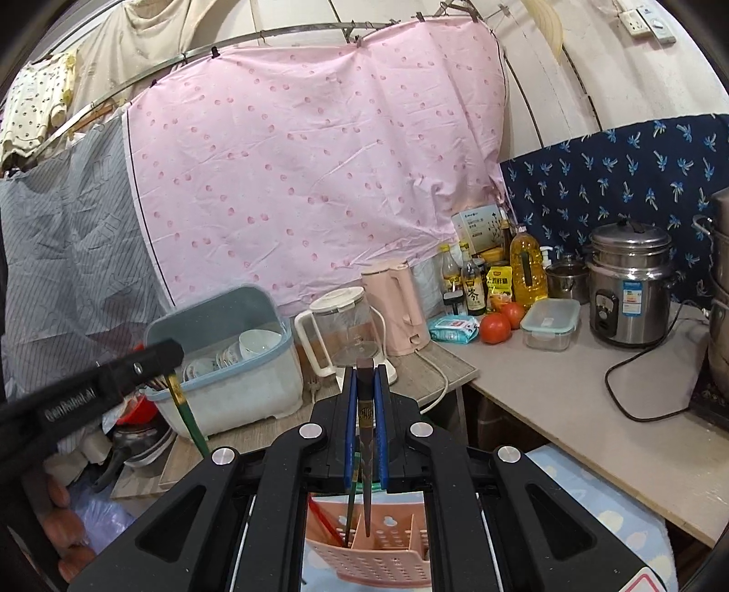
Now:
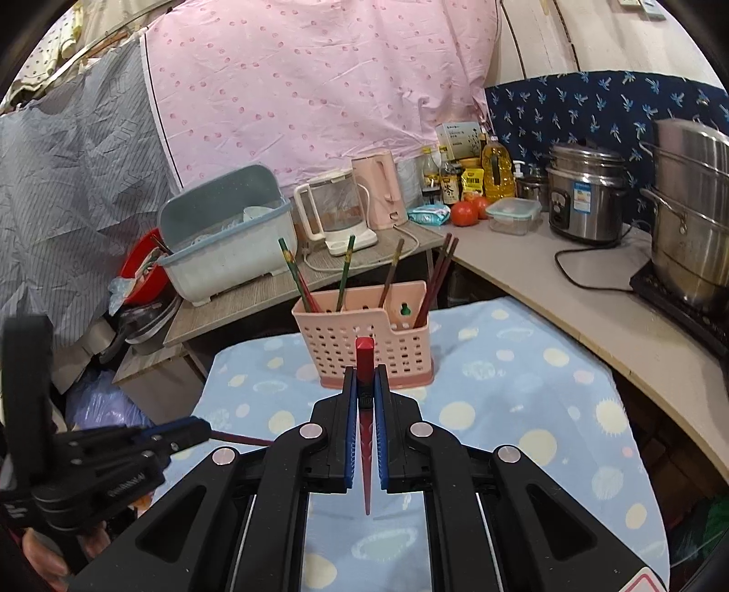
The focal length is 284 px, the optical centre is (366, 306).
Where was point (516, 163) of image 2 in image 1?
[543, 250]
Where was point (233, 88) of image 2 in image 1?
[220, 184]
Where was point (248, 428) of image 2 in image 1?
out of view
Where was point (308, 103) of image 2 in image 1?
[307, 202]
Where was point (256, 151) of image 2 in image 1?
[251, 262]
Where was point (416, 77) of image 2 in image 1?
[426, 159]
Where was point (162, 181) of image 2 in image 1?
[150, 291]
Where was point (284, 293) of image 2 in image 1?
hidden
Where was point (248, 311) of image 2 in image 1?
hidden
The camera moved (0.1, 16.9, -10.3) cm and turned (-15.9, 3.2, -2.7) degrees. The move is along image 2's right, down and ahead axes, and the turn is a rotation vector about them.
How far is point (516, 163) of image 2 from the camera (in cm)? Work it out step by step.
Match in image 1: (543, 250)
Lens distortion: too large to triangulate
Estimated depth ≈ 90.7 cm
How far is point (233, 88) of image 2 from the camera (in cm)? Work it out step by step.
Match in image 1: (220, 184)
Lens distortion: too large to triangulate
Estimated depth ≈ 64.1 cm
